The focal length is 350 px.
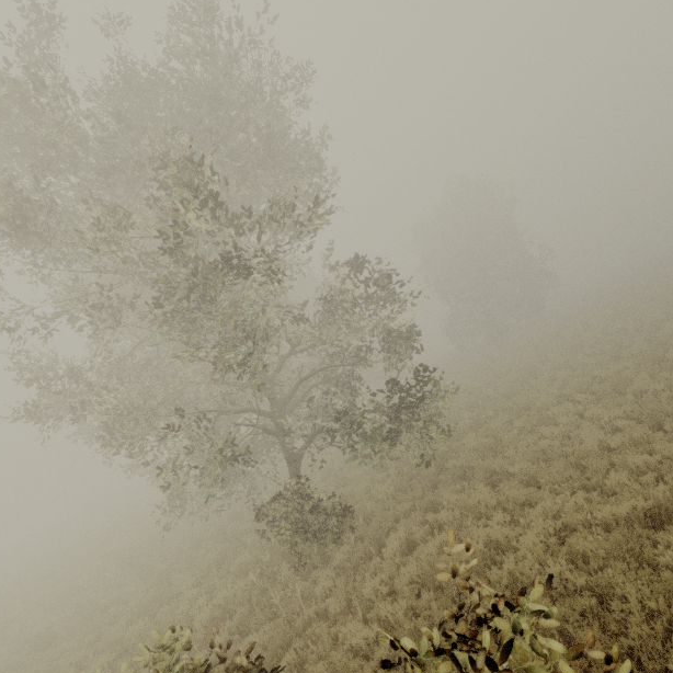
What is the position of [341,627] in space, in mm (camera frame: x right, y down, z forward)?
(105, 6008, 7242)

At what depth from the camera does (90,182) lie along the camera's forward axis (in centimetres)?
1031

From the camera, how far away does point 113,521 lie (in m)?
31.0

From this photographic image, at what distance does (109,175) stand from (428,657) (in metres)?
12.8

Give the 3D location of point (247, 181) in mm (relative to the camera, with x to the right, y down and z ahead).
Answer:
(-2974, -5173, 11734)

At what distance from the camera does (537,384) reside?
55.1 ft

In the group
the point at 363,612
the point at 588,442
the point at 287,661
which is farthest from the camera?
the point at 588,442

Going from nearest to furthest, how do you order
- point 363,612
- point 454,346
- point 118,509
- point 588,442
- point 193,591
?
point 363,612
point 588,442
point 193,591
point 118,509
point 454,346

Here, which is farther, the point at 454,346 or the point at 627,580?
the point at 454,346

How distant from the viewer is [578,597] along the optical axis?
18.0 feet

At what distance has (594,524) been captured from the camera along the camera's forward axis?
6.80 meters

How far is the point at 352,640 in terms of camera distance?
20.5 ft

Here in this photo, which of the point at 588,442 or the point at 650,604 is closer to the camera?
the point at 650,604

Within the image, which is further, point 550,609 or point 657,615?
point 657,615

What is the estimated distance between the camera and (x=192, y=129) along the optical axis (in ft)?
35.2

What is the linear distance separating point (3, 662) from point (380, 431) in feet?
49.7

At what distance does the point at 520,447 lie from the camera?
11.3 metres

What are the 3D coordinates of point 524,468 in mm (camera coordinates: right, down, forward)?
(4998, 3508, 9257)

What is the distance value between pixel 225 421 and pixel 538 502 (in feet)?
45.8

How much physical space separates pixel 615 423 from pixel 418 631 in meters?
7.74

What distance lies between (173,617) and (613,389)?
16002mm
